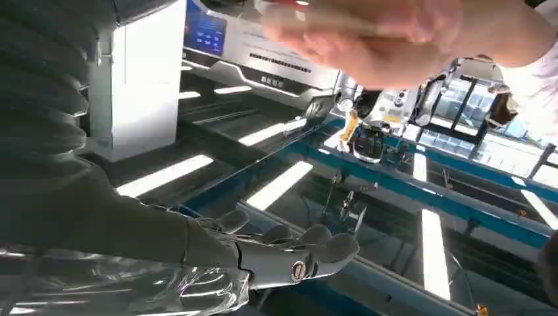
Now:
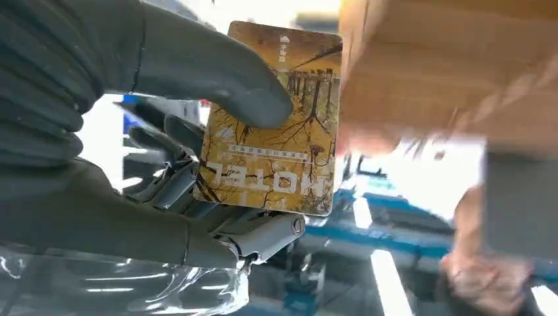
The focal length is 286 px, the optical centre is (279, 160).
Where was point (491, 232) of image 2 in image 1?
out of view
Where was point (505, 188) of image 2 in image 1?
out of view
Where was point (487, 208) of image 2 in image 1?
out of view
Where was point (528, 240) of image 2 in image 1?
out of view
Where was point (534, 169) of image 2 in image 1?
out of view
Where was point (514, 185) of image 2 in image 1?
out of view
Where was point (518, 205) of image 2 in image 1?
out of view
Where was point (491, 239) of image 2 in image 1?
out of view
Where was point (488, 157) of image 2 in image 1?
out of view
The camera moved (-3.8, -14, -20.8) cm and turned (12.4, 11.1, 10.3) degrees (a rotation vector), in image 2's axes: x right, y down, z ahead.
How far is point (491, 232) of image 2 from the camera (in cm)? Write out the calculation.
Same point in image 1: out of view, so can't triangulate
Depth by eye: about 23.9 cm
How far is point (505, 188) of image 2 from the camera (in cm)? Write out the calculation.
Same point in image 1: out of view, so can't triangulate
Depth by eye: about 24.6 cm
